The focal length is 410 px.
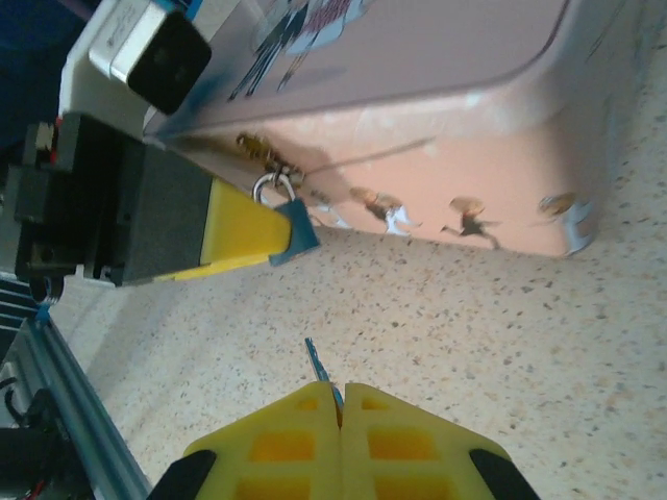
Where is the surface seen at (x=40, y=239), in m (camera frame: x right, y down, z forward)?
(-0.113, -0.006, 0.155)

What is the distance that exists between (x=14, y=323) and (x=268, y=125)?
704mm

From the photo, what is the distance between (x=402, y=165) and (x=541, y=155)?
4.5cm

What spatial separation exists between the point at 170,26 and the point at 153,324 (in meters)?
0.293

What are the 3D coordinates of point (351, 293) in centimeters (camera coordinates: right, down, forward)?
(1.0, 2.4, 25.4)

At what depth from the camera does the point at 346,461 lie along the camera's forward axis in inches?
2.37

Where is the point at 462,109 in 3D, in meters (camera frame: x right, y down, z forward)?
(0.033, -0.037, 0.105)

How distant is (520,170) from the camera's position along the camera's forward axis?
4.67 inches

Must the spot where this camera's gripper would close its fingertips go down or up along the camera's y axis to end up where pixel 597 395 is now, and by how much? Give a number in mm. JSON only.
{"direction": "down", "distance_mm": 21}

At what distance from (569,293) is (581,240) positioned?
38mm

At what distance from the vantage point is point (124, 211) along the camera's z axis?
17.0 centimetres

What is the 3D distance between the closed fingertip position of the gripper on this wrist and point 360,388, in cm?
0.8

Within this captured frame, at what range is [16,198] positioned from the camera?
0.148 m

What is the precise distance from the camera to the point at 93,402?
414mm

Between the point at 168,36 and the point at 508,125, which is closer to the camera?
the point at 508,125

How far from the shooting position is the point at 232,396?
11.34 inches

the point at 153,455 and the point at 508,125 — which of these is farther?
the point at 153,455

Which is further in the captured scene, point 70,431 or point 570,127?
point 70,431

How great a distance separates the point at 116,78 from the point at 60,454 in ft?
1.314

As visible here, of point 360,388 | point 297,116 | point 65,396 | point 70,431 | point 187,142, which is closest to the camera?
point 360,388

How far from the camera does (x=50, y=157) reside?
15.7 cm

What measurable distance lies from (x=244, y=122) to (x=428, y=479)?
0.482ft

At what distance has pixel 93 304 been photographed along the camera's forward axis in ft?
1.641

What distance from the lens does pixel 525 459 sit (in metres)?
0.167

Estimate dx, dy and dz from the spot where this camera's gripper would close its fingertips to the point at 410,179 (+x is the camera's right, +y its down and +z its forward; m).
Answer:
(0.026, -0.062, 0.056)

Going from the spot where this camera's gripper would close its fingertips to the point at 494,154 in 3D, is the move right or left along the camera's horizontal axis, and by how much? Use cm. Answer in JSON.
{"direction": "right", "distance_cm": 4.4}

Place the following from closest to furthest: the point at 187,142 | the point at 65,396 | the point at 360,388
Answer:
the point at 360,388, the point at 187,142, the point at 65,396
